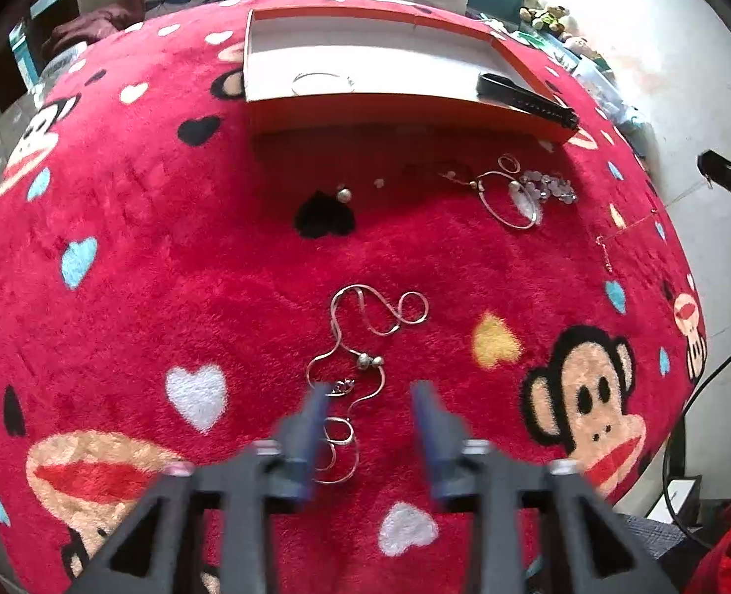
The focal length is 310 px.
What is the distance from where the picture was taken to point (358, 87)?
19.5cm

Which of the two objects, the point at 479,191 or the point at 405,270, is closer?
the point at 405,270

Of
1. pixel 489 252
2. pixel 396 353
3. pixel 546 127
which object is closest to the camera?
pixel 396 353

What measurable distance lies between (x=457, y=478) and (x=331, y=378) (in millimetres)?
74

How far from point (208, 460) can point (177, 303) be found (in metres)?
0.073

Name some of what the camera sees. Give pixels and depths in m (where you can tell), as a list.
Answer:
- silver necklace [358,356]
- orange box [399,115]: 0.180 m

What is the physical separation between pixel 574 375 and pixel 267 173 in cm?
22.5

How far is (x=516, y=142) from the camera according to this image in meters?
0.217

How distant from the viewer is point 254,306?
0.132 m

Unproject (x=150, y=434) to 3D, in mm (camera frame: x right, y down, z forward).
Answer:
(-98, 61, 102)

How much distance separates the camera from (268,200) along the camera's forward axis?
15.2 centimetres

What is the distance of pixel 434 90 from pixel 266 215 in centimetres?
18.6

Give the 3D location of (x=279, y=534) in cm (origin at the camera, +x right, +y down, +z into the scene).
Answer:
(-3.9, 10.5, 10.0)

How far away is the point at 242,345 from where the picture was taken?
4.92 inches

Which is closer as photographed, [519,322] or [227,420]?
[227,420]

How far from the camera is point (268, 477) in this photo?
0.219 ft

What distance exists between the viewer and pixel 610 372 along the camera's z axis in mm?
165

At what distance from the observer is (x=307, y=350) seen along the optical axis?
13.1 centimetres
